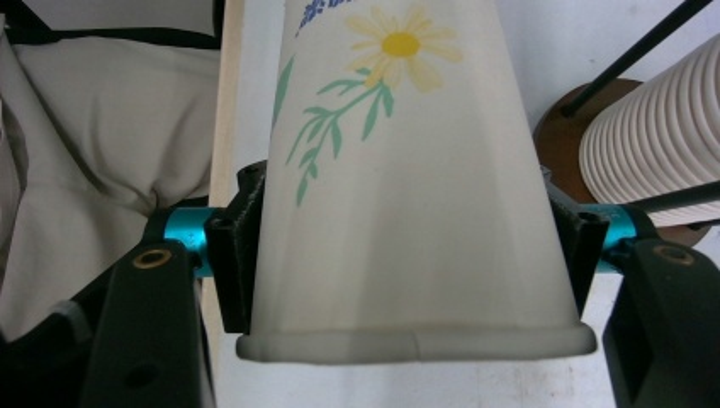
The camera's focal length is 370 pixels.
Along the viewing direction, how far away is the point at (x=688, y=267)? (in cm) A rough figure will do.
7 cm
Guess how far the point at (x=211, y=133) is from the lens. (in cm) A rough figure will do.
37 cm
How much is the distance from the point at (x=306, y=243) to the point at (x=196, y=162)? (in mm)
357 mm
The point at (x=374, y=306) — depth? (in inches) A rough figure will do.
3 in
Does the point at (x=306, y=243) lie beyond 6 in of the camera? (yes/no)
no
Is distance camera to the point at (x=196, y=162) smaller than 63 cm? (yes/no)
yes
